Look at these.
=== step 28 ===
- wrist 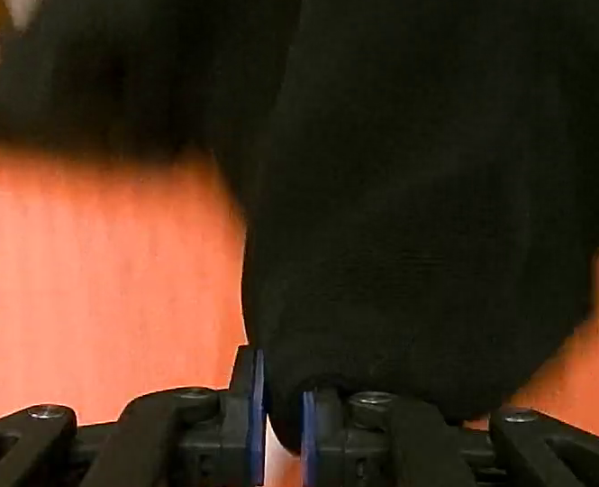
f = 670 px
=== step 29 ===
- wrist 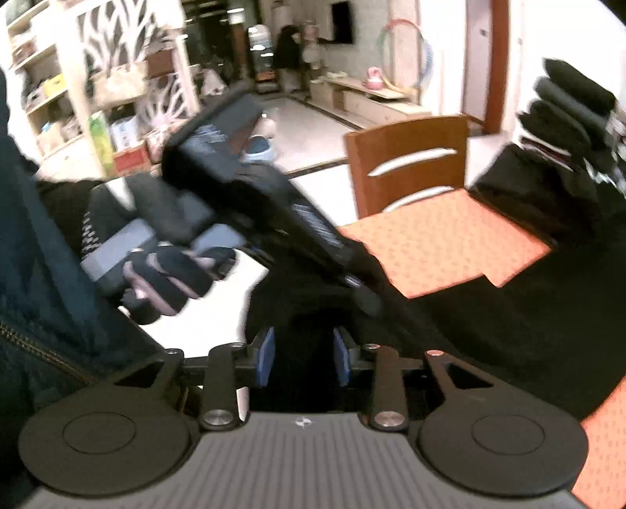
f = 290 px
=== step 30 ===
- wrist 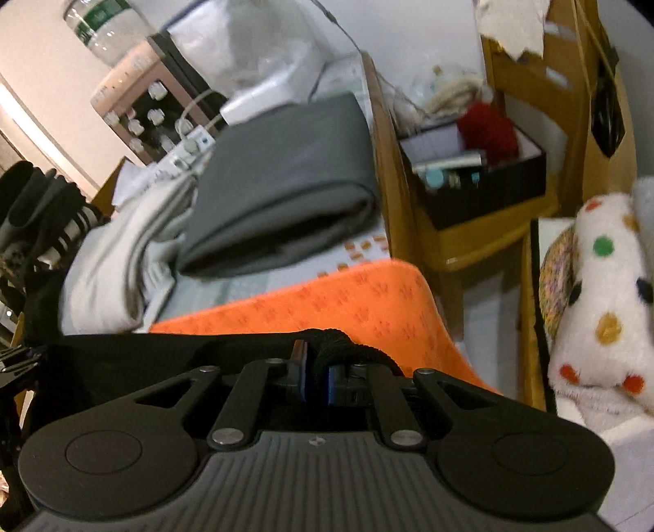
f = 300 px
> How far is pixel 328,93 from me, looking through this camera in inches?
roughly 19 inches
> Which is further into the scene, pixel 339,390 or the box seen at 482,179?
the box seen at 482,179
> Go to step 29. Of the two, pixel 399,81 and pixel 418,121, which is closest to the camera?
pixel 418,121
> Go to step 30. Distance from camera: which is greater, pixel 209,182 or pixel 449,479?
pixel 209,182
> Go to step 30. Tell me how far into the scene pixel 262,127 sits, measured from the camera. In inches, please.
roughly 14 inches
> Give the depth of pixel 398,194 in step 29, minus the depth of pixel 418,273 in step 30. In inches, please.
20 inches
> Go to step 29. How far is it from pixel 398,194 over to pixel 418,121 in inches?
roughly 8 inches
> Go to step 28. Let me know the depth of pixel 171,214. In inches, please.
roughly 19 inches
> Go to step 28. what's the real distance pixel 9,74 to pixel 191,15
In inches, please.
roughly 9 inches
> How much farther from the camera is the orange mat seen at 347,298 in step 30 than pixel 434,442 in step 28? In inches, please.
5 inches
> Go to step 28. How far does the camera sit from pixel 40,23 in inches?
roughly 22 inches
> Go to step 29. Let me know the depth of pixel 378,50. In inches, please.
roughly 104 inches
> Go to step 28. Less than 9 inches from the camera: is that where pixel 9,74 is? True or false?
false
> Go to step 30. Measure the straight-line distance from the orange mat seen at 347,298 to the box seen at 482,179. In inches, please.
roughly 18 inches
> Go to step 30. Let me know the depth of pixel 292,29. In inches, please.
roughly 19 inches
